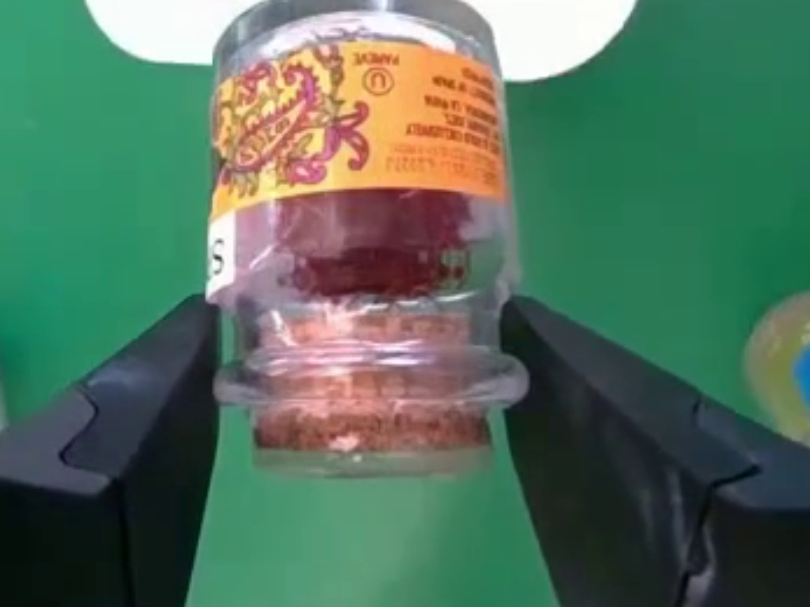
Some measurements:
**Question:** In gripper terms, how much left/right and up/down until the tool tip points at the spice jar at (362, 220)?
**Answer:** 0.002 m to the left / 0.023 m up

